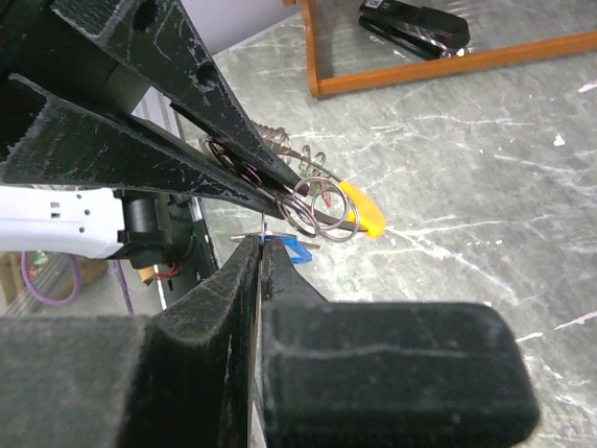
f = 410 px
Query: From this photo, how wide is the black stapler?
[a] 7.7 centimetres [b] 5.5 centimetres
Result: [b] 5.5 centimetres
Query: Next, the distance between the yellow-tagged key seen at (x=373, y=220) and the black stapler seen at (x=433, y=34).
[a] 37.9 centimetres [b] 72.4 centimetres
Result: [a] 37.9 centimetres
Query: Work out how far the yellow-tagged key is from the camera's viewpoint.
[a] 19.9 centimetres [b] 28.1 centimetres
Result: [a] 19.9 centimetres
